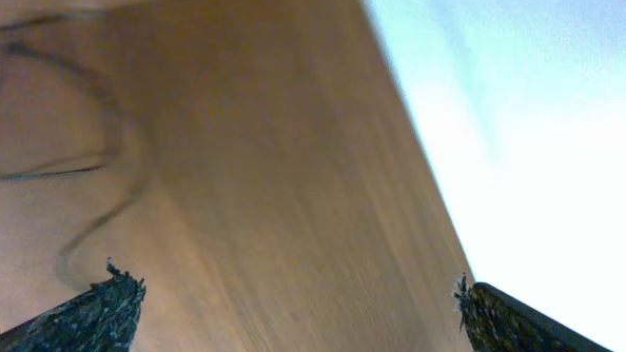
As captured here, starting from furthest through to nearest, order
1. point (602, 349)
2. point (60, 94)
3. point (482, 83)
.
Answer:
point (482, 83) → point (60, 94) → point (602, 349)

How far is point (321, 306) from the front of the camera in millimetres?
513

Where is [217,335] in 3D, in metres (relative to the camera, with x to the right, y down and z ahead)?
(-0.125, 0.209, 0.443)

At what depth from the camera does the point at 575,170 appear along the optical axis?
433mm

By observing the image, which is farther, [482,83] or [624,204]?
[482,83]

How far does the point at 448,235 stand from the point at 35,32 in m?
0.680

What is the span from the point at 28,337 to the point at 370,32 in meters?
0.615

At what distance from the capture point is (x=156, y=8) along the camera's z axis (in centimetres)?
43.6

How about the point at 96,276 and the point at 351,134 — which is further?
the point at 351,134

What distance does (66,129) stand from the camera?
1.262ft

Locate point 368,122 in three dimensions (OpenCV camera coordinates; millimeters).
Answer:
(93, -89, 575)

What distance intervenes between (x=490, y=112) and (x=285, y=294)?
0.397 metres

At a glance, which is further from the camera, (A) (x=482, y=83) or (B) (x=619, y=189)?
(A) (x=482, y=83)

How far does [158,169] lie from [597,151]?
0.531 m

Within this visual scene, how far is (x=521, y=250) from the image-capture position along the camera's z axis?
0.552m

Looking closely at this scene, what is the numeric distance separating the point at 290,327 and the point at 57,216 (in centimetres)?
32.6

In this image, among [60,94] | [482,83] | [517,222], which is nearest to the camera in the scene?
[60,94]

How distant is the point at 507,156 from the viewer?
1.654ft

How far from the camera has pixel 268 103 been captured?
49.6 cm

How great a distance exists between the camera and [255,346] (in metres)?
0.465

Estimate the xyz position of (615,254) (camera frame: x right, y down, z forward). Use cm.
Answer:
(38.7, 10.0, 43.6)

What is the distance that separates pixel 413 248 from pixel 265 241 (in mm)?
275

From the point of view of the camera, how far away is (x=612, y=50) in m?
0.355
